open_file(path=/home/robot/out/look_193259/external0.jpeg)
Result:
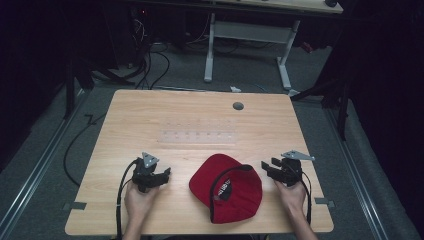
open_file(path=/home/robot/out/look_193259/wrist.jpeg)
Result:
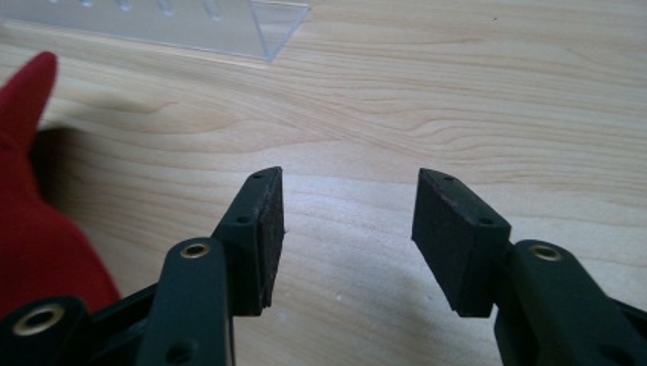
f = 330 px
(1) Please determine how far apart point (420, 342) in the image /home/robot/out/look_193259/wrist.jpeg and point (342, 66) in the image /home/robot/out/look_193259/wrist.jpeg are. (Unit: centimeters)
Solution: 15.5 centimeters
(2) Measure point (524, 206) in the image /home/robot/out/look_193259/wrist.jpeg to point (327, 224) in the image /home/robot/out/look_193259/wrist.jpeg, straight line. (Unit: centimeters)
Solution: 8.4 centimeters
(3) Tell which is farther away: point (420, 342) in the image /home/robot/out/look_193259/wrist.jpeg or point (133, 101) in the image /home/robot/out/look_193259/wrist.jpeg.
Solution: point (133, 101) in the image /home/robot/out/look_193259/wrist.jpeg
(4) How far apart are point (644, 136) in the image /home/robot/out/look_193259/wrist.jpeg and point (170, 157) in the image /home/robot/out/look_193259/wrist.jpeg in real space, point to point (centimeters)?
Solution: 23.2 centimeters
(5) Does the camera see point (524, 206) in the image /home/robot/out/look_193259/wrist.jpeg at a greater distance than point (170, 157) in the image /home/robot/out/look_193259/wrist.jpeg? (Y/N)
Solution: N
